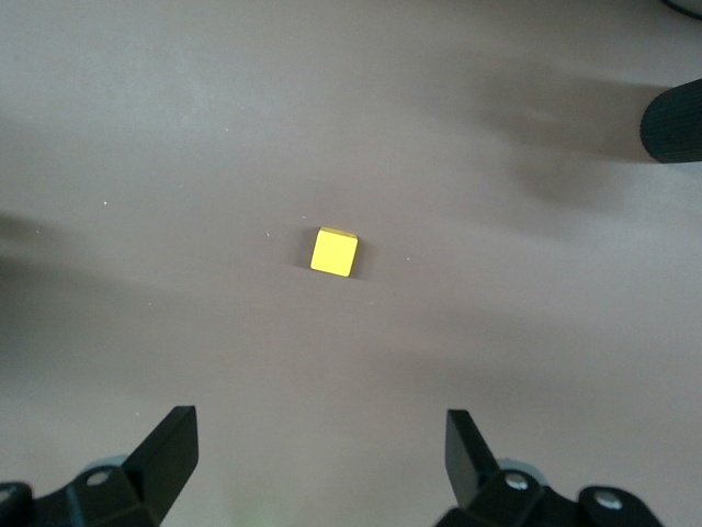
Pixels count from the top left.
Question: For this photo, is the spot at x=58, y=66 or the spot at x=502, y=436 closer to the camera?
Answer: the spot at x=58, y=66

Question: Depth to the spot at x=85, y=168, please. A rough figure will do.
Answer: 557 millimeters

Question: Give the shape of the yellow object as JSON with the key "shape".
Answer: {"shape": "cube"}

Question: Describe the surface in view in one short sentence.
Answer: It is a plain, smooth grey surface with a few small pale specks.

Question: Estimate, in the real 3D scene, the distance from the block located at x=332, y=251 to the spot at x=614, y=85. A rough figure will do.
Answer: 424 millimeters

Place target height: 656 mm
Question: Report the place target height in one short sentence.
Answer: The place target height is 656 mm.

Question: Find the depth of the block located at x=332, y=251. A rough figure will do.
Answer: 532 millimeters

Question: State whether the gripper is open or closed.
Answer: The gripper is open.

